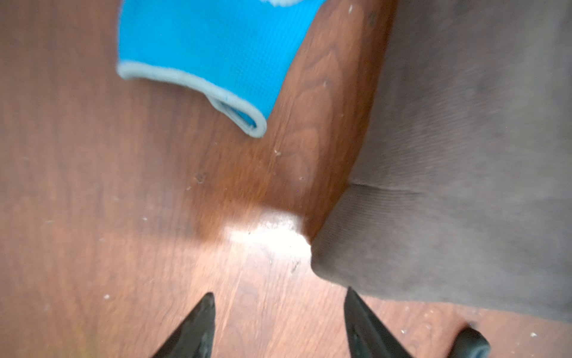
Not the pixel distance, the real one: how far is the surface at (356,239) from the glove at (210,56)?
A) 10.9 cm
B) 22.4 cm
A)
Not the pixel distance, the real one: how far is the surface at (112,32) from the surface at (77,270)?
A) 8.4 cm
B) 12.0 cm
B)
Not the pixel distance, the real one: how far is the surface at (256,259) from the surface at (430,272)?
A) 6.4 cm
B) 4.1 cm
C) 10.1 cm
C)
